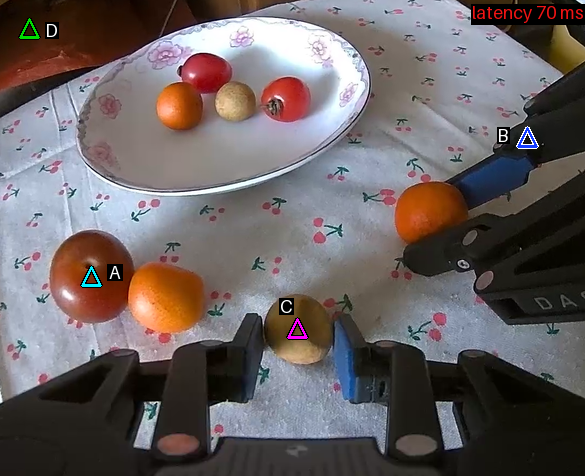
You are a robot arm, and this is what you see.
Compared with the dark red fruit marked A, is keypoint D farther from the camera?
yes
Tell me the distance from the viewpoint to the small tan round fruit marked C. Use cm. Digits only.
14.4
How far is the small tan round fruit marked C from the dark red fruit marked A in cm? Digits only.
8.8
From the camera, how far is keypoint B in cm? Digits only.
14.7
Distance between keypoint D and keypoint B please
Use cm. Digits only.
40.3
